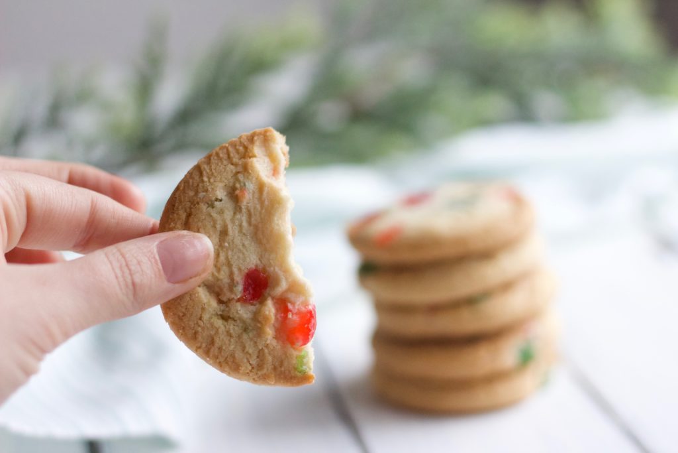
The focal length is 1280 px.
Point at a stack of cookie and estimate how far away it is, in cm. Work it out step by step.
Pixel: (458, 299)
Endpoints: (442, 187), (473, 411)
Size in the image = √((473 - 442)² + (411 - 187)²) = 226 px
Physical size ≈ 7.3 cm
Distance from the camera = focal length × physical size / size in the image = 1280 × 7.3 / 226 = 41.3 cm
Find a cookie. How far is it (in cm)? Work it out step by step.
Pixel: (245, 264)
Endpoints: (231, 140), (257, 383)
Size in the image = √((257 - 231)² + (383 - 140)²) = 244 px
Physical size ≈ 5.8 cm
Distance from the camera = focal length × physical size / size in the image = 1280 × 5.8 / 244 = 30.4 cm
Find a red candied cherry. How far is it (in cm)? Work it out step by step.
Pixel: (294, 322)
Endpoints: (285, 299), (305, 345)
Size in the image = √((305 - 285)² + (345 - 299)²) = 50 px
Physical size ≈ 1.2 cm
Distance from the camera = focal length × physical size / size in the image = 1280 × 1.2 / 50 = 30.7 cm
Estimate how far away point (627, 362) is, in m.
0.44
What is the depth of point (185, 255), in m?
0.29
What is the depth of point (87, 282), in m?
0.28
